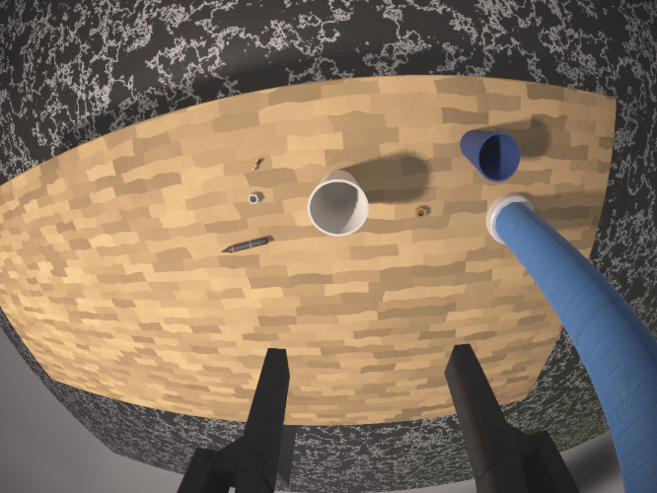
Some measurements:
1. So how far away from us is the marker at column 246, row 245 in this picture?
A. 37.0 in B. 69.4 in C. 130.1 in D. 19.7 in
D
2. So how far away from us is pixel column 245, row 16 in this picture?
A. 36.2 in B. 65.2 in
A
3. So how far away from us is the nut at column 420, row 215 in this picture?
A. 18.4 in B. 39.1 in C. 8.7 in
A
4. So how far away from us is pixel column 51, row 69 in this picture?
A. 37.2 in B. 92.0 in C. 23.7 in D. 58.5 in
A
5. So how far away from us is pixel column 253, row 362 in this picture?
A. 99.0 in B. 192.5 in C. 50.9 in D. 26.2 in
D
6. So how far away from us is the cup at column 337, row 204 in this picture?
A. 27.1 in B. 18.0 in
B
